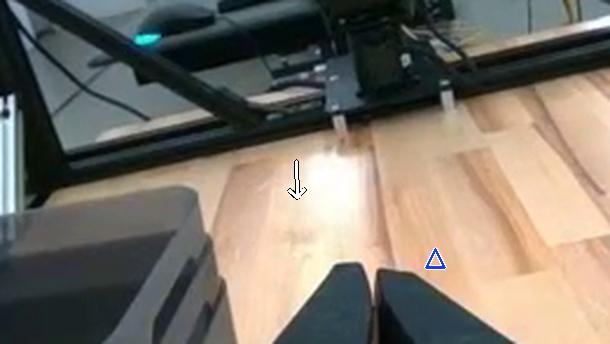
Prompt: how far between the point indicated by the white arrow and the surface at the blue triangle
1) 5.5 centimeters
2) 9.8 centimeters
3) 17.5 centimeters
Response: 3

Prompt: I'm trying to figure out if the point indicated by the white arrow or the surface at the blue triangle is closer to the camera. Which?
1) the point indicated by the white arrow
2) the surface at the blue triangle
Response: 2

